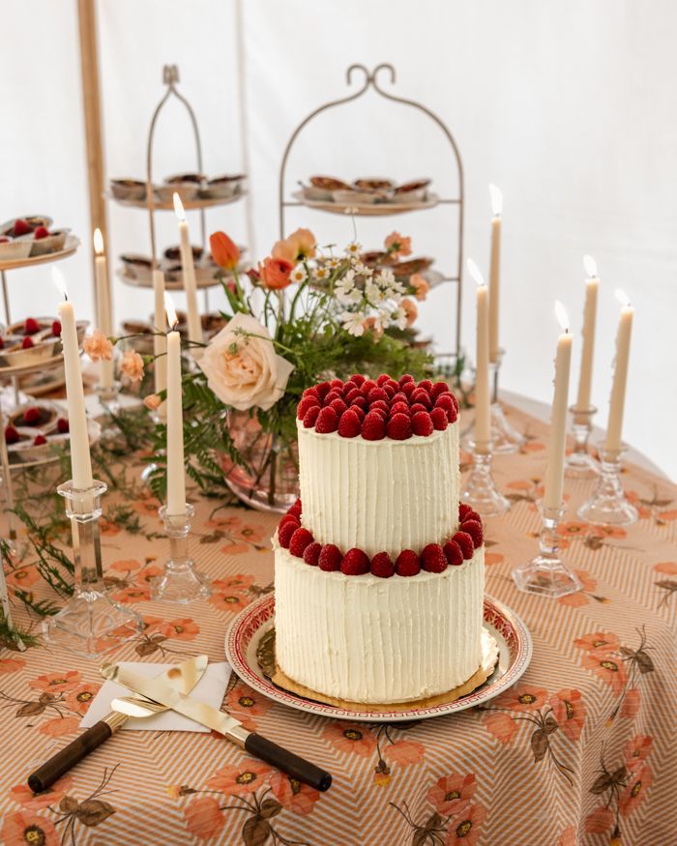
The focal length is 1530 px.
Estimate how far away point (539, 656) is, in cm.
138.6
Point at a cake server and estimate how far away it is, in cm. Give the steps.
Location: (216, 724)
Edge pixels: (102, 668), (330, 782)
Apparent size = sqrt((330 - 102)**2 + (782 - 668)**2) = 255 px
Physical size ~ 21.1 cm
Depth = focal length * physical size / apparent size = 1530 * 21.1 / 255 = 126.6 cm
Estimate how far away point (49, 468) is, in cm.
173.3
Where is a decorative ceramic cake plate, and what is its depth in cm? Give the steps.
Location: (492, 687)
Edge pixels: (228, 658), (527, 664)
Apparent size = sqrt((527 - 228)**2 + (664 - 658)**2) = 299 px
Physical size ~ 26.7 cm
Depth = focal length * physical size / apparent size = 1530 * 26.7 / 299 = 136.6 cm
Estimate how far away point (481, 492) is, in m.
1.734
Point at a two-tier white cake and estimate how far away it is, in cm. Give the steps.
Location: (378, 546)
Edge pixels: (378, 381), (378, 703)
Apparent size = 703 - 381 = 322 px
Physical size ~ 26.9 cm
Depth = focal length * physical size / apparent size = 1530 * 26.9 / 322 = 127.8 cm
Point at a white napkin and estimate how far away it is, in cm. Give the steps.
Location: (169, 717)
Edge pixels: (84, 715), (227, 685)
Apparent size = sqrt((227 - 84)**2 + (715 - 685)**2) = 146 px
Physical size ~ 12.6 cm
Depth = focal length * physical size / apparent size = 1530 * 12.6 / 146 = 132.0 cm
